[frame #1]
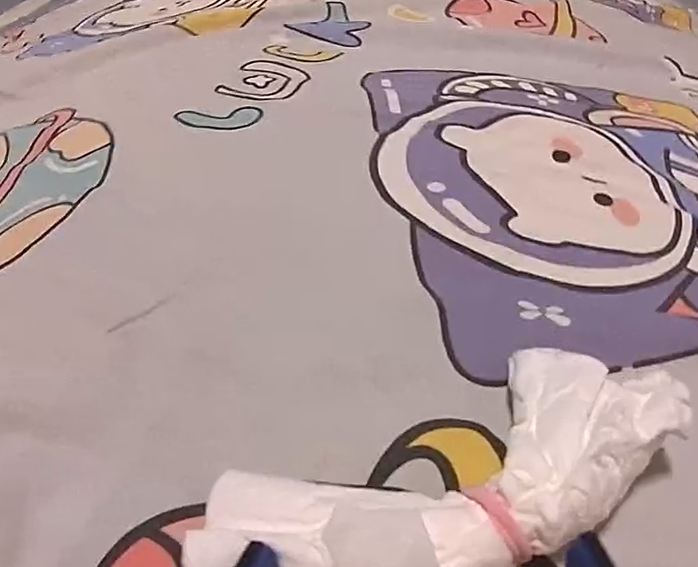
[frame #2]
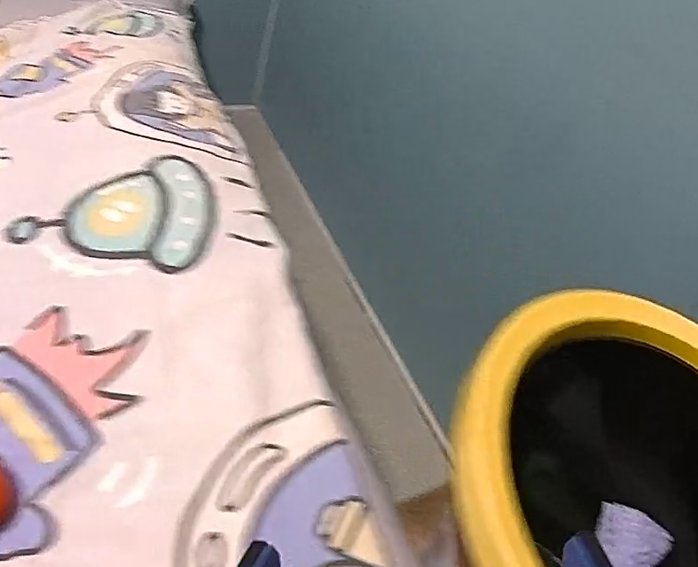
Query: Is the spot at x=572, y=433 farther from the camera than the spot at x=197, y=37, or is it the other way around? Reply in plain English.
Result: The spot at x=197, y=37 is deeper.
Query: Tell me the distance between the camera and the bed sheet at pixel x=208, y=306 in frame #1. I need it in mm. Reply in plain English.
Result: Estimated at 192mm.
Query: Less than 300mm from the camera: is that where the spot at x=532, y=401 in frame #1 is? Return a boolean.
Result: true
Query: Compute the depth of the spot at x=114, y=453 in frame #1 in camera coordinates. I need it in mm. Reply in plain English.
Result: Close to 148mm.
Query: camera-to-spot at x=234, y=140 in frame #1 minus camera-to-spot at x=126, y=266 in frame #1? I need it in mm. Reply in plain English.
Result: Something like 68mm.
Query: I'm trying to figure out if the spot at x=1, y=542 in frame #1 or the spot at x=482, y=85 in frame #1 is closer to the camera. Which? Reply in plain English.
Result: the spot at x=1, y=542 in frame #1
